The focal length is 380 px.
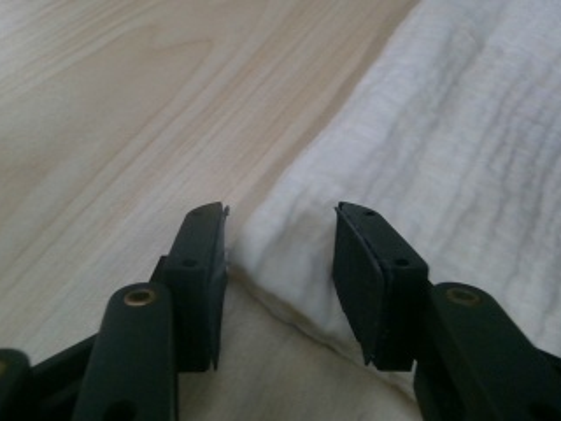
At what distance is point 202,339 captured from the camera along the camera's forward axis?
70 millimetres

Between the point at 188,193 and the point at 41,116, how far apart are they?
0.056m

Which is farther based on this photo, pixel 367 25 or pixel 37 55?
pixel 367 25

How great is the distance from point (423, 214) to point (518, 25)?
145 millimetres

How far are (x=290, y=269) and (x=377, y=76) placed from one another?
0.313 feet

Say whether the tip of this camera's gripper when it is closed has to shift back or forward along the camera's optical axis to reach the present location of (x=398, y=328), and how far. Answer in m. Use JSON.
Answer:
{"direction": "back", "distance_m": 0.038}

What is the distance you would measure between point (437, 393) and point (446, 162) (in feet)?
0.322

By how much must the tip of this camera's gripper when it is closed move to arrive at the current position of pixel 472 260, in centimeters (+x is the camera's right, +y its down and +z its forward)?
(5.7, 0.8, 0.5)

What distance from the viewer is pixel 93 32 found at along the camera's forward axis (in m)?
0.137

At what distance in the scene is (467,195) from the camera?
14.1 centimetres

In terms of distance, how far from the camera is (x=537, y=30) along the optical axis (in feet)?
0.656

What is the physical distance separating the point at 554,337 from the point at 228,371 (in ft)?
0.312

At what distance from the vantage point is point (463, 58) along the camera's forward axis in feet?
0.572

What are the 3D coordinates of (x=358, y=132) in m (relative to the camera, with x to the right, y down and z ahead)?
(0.027, -0.028, 0.139)

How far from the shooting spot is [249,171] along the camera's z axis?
0.417 feet

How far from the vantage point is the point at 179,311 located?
0.070 metres

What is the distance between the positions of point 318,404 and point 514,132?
0.437ft

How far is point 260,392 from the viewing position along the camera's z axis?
98mm

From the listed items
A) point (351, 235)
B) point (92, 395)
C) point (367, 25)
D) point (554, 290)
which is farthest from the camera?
point (367, 25)

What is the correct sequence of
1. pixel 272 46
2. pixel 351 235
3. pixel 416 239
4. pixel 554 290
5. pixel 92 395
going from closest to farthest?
pixel 92 395 < pixel 351 235 < pixel 416 239 < pixel 554 290 < pixel 272 46

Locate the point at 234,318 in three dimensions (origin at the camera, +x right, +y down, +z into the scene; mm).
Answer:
(-13, 30, 105)

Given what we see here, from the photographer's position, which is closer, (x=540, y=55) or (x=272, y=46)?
(x=272, y=46)

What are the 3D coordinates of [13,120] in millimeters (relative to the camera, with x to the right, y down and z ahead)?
(-86, -29, 114)

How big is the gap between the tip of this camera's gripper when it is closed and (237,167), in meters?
0.028

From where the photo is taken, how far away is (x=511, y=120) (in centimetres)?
16.5

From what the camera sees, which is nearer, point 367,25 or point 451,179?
point 451,179

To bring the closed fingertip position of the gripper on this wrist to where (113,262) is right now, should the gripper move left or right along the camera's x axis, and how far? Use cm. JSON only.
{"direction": "left", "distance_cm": 4.6}
